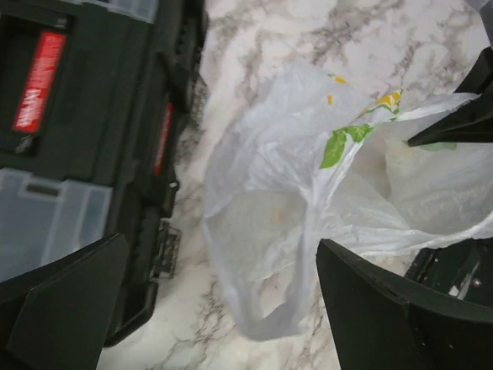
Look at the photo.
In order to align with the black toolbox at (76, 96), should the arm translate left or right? Left.
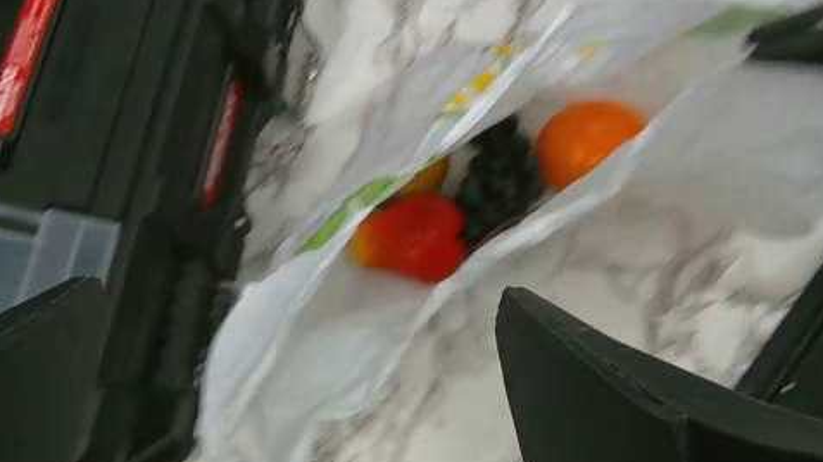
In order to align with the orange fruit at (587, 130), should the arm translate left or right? Right.
